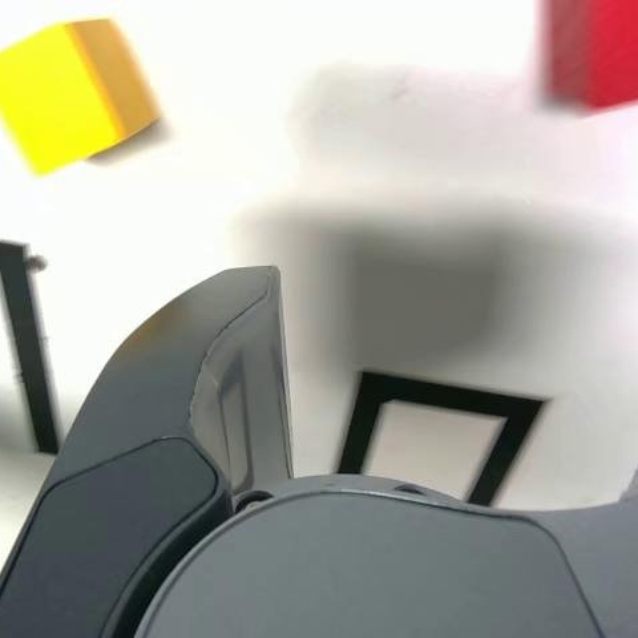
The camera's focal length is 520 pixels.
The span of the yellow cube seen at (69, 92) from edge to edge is 5.4 cm.
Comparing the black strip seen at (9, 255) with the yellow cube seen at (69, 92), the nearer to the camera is the yellow cube.
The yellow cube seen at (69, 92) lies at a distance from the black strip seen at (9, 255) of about 11.6 cm.
